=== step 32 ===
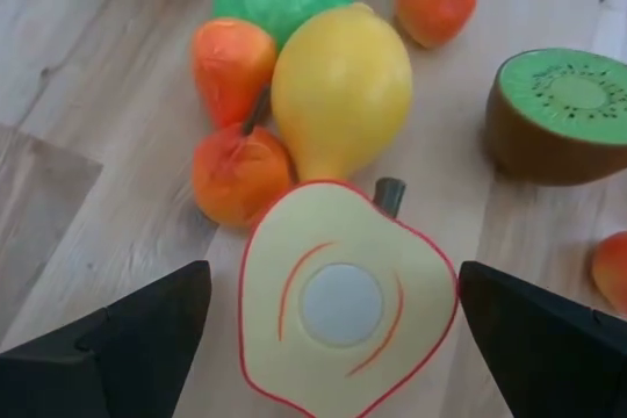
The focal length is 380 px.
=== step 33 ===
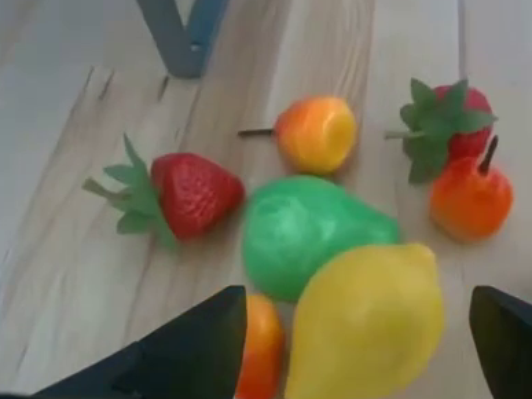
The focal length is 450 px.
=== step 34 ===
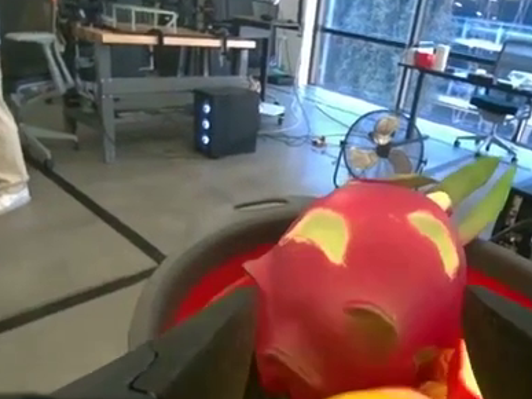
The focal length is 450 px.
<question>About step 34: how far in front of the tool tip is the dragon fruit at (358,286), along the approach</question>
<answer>~0.041 m</answer>
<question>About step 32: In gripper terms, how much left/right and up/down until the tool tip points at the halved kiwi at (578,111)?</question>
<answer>right: 0.072 m; up: 0.046 m</answer>
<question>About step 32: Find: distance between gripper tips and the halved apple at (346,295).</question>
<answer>~0.020 m</answer>
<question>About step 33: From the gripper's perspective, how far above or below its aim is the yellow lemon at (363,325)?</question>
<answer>down: 0.012 m</answer>
